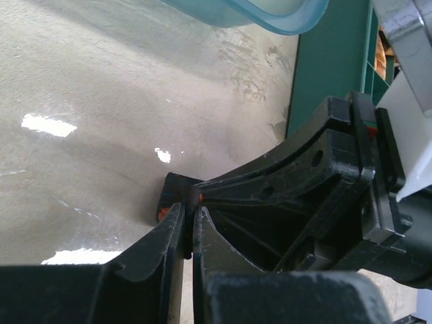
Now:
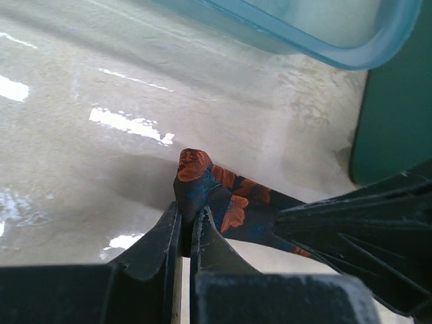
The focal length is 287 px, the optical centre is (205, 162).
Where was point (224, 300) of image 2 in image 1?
on the gripper
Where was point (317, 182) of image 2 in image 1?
[258, 152]
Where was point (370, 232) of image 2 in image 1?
moved
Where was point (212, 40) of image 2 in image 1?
[155, 10]
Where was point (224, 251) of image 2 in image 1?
on the gripper
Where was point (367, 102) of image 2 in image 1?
[297, 81]
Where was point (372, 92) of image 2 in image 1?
[301, 73]
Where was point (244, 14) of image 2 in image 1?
out of view
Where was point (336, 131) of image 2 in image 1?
[272, 107]
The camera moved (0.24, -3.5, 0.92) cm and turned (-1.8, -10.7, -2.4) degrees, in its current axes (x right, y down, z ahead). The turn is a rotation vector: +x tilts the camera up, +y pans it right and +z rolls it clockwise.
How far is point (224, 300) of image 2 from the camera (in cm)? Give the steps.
Match in image 1: it moves with the camera, so can't triangulate
Depth ≈ 3.1 cm
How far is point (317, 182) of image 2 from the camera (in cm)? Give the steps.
Match in image 1: (258, 152)
Lens distortion: small
Corrected for the turn = (258, 152) rotated by (1.8, 10.7, 2.4) degrees = (317, 146)
Shift in y = 146 - 182 = -36 px
Pixels from centre = 146 - 162 = -16 px
Depth = (focal length · move down - pixels from centre · move ahead) / shift = (287 · (-3.5) - (-16) · 0.92) / (-36) = (-1004.5 - (-14.72)) / (-36) = -989.78 / (-36) = 27.5 cm
